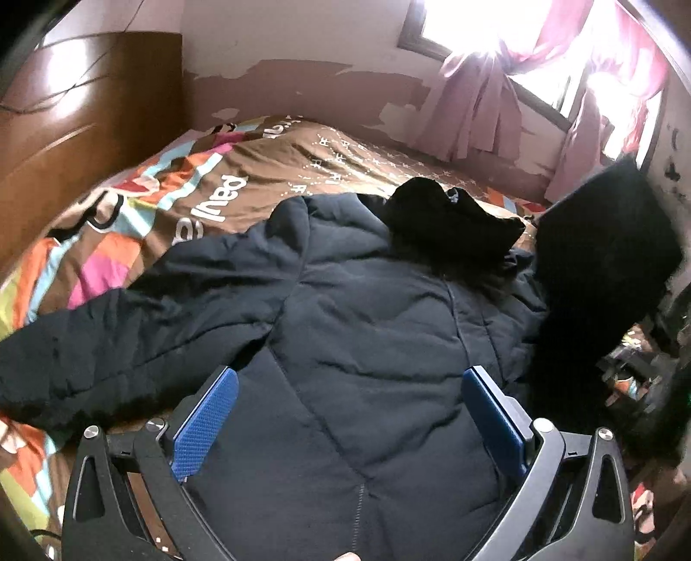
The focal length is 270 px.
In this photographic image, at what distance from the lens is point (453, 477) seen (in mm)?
146

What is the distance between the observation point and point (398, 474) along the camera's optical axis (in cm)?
14.3

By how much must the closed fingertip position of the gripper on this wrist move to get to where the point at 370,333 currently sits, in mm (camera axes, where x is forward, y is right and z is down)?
(104, 20, 6)

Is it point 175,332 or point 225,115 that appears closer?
point 175,332

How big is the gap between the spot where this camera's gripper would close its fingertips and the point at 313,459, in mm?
75

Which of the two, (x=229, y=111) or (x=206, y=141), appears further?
(x=229, y=111)

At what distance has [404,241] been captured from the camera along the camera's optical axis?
1.111 feet

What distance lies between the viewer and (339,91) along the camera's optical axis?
0.802 meters

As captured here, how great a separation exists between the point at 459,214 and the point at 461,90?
0.758m

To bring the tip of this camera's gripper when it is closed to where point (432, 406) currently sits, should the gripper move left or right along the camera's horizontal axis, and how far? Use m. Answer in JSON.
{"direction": "right", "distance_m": 0.072}

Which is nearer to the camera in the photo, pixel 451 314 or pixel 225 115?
pixel 451 314

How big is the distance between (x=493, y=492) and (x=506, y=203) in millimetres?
958

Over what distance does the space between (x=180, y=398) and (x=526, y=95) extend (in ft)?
4.541

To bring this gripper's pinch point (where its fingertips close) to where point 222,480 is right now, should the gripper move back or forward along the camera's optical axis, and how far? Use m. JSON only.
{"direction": "back", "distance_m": 0.023}

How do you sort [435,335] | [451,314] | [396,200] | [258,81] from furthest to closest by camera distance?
[258,81]
[396,200]
[451,314]
[435,335]

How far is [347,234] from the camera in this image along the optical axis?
1.012 ft

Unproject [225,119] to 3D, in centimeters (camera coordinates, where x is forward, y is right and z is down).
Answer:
(85.1, -51.3, -70.3)

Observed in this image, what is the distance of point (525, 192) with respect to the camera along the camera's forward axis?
99.2 cm

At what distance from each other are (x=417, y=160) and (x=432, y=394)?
0.859m

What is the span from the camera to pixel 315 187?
1.456 ft

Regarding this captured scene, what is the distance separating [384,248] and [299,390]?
200 millimetres

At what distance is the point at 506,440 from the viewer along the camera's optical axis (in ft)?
0.211

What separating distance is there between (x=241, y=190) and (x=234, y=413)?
0.440 m

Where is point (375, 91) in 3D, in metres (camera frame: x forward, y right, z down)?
(0.796, 0.103, -0.748)

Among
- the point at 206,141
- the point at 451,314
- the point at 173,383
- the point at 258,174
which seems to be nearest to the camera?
the point at 173,383

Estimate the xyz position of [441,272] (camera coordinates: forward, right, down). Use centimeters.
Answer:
(34.0, 12.5, -2.1)

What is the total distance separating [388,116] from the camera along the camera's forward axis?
2.837 feet
